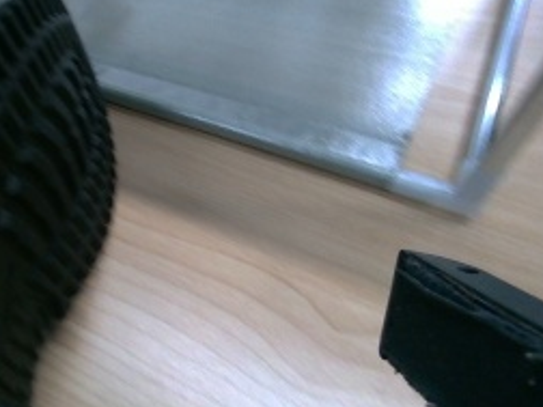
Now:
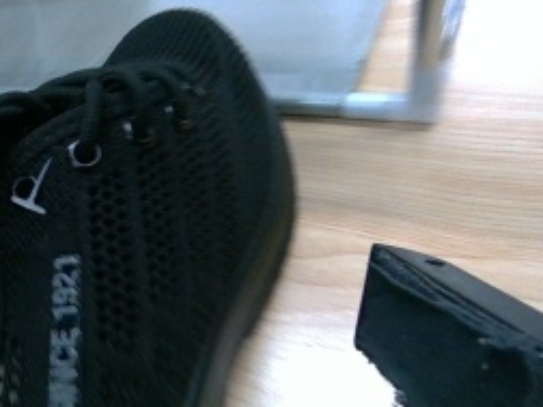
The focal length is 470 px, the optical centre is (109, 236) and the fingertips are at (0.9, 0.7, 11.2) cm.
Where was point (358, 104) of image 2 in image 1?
[406, 182]
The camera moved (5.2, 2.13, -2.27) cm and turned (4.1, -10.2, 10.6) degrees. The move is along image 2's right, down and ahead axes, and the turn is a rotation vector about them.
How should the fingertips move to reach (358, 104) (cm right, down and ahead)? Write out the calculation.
In image 1: (406, 182)
Lens distortion: small
With the camera's turn undone = (406, 182) rotated by (-4.1, 10.2, -10.6) degrees = (520, 142)
Disparity in x = 520 - 358 = 162 px
Pixels from centre = 520 - 109 = 411 px
Depth = (focal length * move right - pixels from centre * move ahead) / disparity = (470 * 5.2 - 411 * (-2.27)) / 162 = (2444 - (-932.97)) / 162 = 3376.97 / 162 = 20.8 cm
Right of the camera = (x - centre x) * depth / focal length = (358 - 109) * 20.8 / 470 = 11.0 cm
Down from the camera = (y - centre y) * depth / focal length = (104 - 236) * 20.8 / 470 = -5.8 cm
Offset = (right, down, depth) - fingertips = (11.0, -5.8, 20.8) - (0.9, 0.7, 11.2) = (10.1, -6.5, 9.6) cm
Would the fingertips close on that exact spot? no
